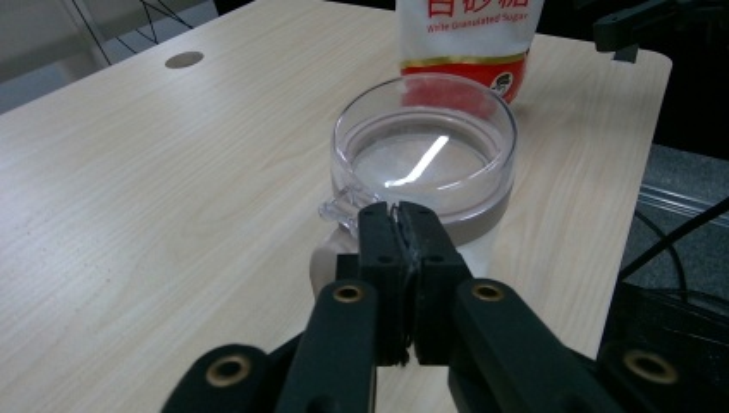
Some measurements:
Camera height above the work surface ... 0.196 m
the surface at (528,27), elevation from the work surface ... 0.081 m
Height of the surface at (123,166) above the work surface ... 0.000 m
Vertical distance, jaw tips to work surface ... 0.109 m
